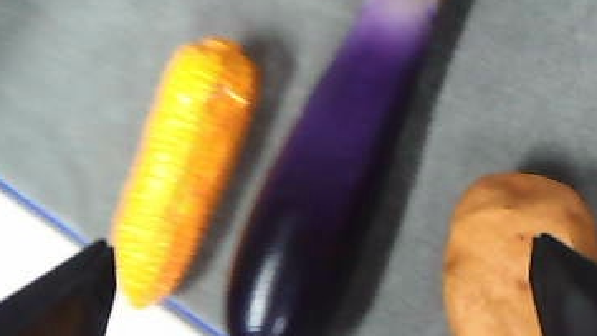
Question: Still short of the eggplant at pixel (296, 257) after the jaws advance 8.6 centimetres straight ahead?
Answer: yes

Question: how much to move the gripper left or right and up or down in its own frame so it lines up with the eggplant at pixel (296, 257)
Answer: left: 1.1 centimetres, then down: 10.4 centimetres

